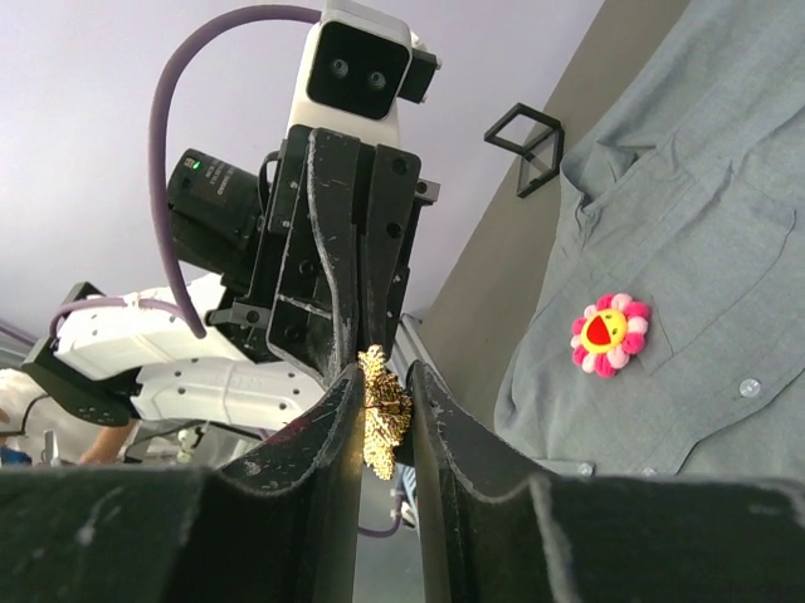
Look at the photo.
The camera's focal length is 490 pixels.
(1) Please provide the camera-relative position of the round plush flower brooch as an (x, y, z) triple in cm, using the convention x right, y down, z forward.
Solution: (16.6, 1.9, 39.2)
